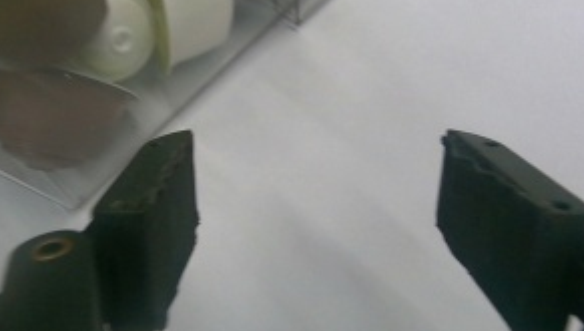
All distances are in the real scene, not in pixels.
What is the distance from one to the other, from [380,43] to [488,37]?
0.050 metres

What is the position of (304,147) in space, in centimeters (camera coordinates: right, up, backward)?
(0.5, 0.8, -17.8)

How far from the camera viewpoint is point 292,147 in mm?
178

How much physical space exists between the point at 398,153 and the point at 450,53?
0.189ft

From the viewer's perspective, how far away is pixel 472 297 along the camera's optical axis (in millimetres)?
155

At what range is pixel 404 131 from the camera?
0.593ft

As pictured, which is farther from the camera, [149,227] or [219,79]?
[219,79]

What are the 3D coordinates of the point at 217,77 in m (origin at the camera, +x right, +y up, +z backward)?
(-0.033, 0.040, -0.192)

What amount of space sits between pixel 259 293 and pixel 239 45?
0.110 metres

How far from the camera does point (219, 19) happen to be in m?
0.165

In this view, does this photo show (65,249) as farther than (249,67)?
No

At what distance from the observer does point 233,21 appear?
191 millimetres

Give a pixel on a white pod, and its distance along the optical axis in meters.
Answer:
(161, 7), 0.148 meters

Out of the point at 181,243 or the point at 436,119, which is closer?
the point at 181,243

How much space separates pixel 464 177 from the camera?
0.090 m

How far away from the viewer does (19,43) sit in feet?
0.353

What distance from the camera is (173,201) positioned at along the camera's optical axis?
84mm
